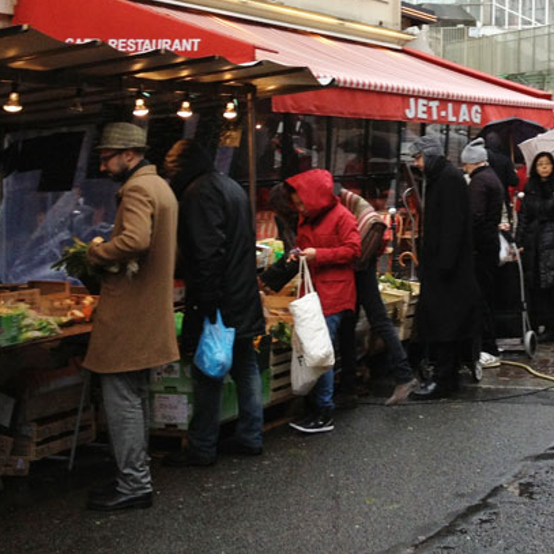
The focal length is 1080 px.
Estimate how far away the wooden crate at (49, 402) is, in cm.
656.8
